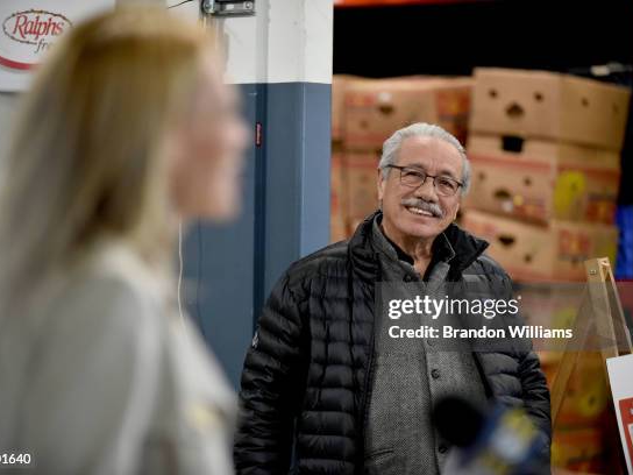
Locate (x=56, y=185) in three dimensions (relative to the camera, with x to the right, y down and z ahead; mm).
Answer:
(-256, -51, 1852)

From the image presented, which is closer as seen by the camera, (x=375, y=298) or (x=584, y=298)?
(x=375, y=298)

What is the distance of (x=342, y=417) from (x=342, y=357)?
0.50ft

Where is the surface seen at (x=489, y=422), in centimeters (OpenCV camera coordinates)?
(18, 20, 202)

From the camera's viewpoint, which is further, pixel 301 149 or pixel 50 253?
pixel 301 149

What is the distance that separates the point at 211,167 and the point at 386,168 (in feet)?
10.7

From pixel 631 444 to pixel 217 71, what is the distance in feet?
14.0

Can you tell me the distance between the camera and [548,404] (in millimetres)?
5171

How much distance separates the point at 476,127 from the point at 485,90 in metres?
0.17

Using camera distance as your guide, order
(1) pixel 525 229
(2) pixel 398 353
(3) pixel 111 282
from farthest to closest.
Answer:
1. (1) pixel 525 229
2. (2) pixel 398 353
3. (3) pixel 111 282

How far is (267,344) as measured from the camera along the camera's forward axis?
4.97 m

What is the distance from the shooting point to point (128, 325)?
5.80 ft

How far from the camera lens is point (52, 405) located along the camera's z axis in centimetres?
177

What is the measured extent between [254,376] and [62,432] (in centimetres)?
322

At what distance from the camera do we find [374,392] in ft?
15.7

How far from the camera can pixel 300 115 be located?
6285 mm

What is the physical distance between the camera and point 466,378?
4.89 m

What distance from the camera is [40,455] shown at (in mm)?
1762

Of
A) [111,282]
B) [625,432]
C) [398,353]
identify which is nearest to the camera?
[111,282]

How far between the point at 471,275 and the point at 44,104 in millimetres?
3247

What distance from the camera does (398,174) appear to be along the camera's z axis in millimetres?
5157

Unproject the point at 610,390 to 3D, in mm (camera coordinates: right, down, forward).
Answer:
(941, 490, 6033)

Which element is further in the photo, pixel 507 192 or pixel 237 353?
pixel 507 192
